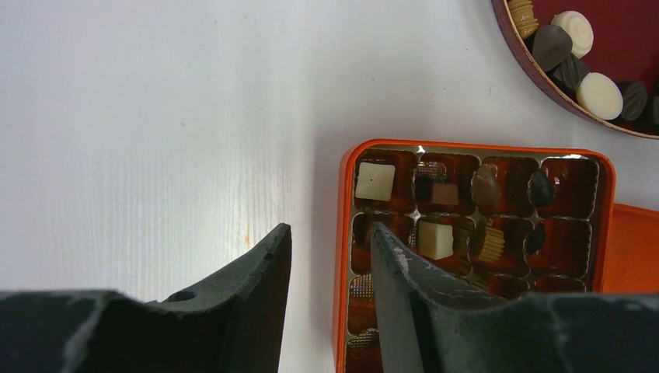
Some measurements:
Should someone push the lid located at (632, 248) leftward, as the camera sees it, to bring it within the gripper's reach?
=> yes
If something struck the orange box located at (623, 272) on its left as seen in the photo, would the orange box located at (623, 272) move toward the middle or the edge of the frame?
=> the edge
